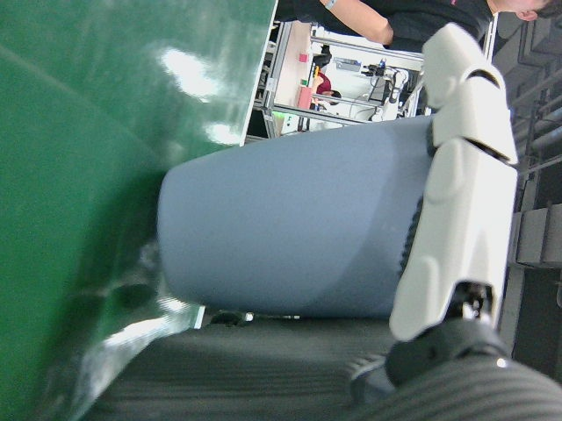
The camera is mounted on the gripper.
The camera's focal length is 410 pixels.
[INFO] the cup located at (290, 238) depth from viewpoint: 12 centimetres.
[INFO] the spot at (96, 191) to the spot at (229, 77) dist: 13 centimetres.
